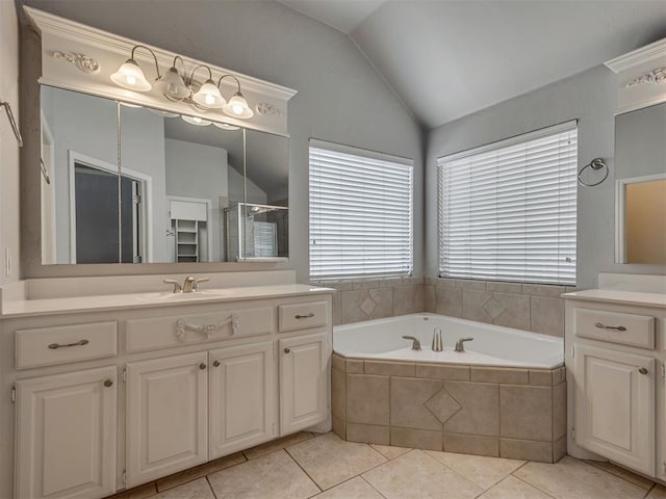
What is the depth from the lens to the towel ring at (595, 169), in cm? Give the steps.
Edge pixels: (577, 172), (609, 172)
Physical size across the view ≈ 21.1 cm
Size in the image = 609 - 577 = 32 px
Focal length ≈ 350 px
Distance from the camera = focal length × physical size / size in the image = 350 × 21.1 / 32 = 230.8 cm
